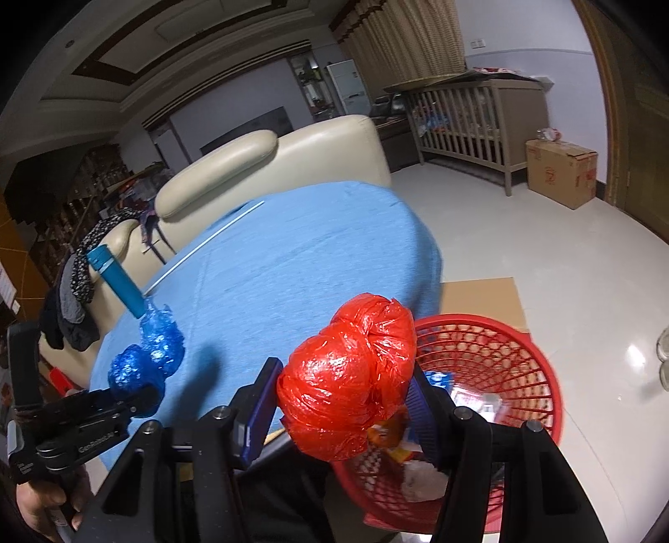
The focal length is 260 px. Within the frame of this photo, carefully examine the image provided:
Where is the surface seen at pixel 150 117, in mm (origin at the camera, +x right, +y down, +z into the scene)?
(-3340, -3143, 2814)

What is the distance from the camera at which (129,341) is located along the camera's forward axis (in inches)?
17.70

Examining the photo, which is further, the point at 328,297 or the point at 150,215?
the point at 150,215

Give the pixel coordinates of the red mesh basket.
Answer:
[522, 367]

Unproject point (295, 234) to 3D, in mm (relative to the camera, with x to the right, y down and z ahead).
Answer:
(-83, -116, 491)

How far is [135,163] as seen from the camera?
318.5 cm

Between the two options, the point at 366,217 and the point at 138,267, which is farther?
the point at 138,267

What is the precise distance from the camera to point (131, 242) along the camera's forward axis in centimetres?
80.4

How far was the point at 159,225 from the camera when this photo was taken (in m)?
0.796

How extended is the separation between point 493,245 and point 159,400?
1.431m

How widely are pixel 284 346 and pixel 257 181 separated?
28.96 inches

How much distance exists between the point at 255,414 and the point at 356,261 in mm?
291

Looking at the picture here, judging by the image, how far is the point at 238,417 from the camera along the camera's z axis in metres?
0.072

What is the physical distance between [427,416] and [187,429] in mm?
82

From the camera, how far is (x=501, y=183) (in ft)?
5.136

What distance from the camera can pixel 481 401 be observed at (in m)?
0.221

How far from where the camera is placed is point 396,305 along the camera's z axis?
0.121 m

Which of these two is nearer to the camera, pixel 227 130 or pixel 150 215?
pixel 150 215

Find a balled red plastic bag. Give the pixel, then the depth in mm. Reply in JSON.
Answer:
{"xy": [348, 375], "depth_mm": 96}
